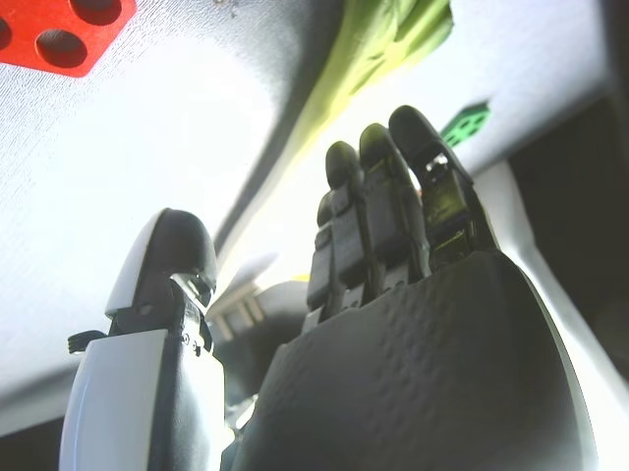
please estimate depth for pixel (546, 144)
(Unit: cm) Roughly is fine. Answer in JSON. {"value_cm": 55}
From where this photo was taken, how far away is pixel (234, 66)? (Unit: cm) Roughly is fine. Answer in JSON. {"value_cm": 15}
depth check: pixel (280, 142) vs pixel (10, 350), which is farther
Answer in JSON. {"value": "pixel (10, 350)"}
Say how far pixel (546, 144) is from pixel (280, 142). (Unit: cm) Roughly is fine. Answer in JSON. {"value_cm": 53}
